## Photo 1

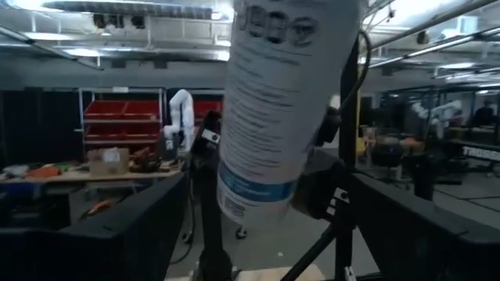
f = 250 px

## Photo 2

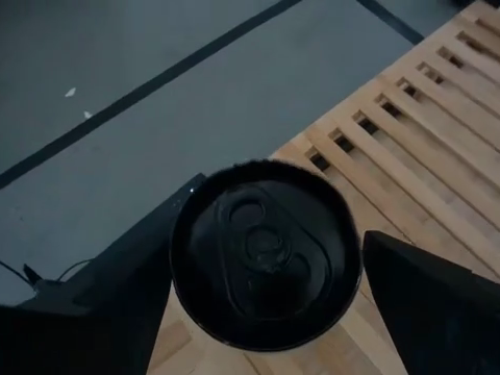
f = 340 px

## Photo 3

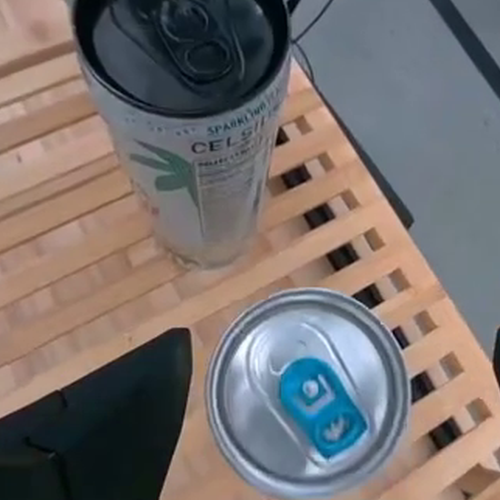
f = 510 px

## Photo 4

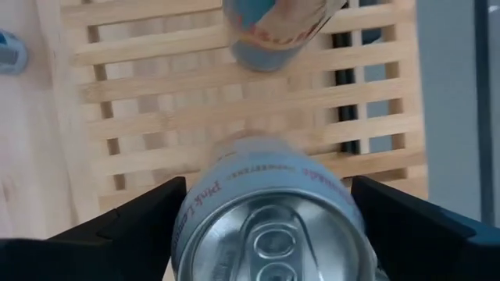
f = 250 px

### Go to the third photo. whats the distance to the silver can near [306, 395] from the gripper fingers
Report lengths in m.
0.025

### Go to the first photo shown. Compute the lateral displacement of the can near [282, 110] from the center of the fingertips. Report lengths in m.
right by 0.005

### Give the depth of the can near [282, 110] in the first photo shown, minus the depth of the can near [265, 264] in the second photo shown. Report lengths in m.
0.039

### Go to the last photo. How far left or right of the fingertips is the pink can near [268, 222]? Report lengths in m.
left by 0.004

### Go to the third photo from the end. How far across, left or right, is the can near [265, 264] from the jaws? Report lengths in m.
left by 0.005

